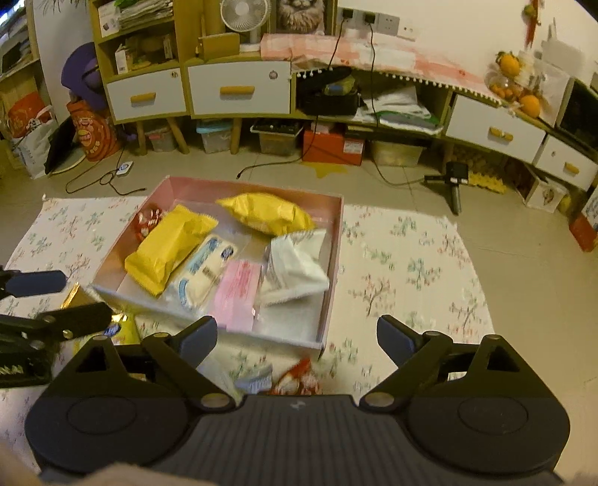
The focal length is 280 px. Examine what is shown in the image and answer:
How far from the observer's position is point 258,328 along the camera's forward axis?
0.893 feet

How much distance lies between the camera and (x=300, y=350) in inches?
8.95

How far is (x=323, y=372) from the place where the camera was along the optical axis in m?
0.245

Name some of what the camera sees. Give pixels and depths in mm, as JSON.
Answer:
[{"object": "white pack", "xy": [295, 267], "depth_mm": 259}, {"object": "yellow-blue snack", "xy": [120, 331], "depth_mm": 231}, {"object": "floral mat", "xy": [407, 273], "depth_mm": 322}, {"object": "pale blue snack", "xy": [254, 381], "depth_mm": 225}, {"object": "pink pack", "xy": [237, 295], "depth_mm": 235}, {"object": "white-blue pack", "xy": [204, 273], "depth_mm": 285}]

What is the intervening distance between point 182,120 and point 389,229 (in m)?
1.012

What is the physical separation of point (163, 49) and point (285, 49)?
53.9 centimetres

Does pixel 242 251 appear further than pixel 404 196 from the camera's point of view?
No

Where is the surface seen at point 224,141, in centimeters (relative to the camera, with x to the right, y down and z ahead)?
(-29.6, -46.2, 104.7)

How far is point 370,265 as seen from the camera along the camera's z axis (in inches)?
12.92

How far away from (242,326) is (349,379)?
113 millimetres

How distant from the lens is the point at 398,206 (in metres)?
0.901

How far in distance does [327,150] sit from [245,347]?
907 millimetres

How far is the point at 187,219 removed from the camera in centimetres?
30.7

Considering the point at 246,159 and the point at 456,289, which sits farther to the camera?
the point at 246,159

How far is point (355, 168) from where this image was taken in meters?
1.022

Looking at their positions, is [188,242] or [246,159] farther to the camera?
[246,159]

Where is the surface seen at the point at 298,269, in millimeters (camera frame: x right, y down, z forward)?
(2, 14, 258)

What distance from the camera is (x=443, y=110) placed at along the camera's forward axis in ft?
2.586
